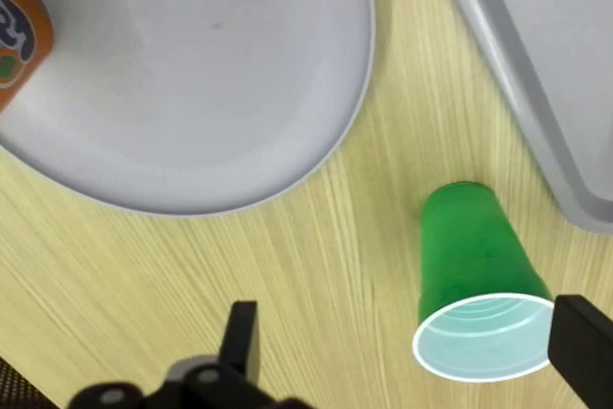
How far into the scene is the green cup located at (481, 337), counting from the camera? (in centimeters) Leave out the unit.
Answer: 38
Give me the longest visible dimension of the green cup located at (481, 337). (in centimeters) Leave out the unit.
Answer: 13
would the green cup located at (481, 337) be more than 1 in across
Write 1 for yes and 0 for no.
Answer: 1
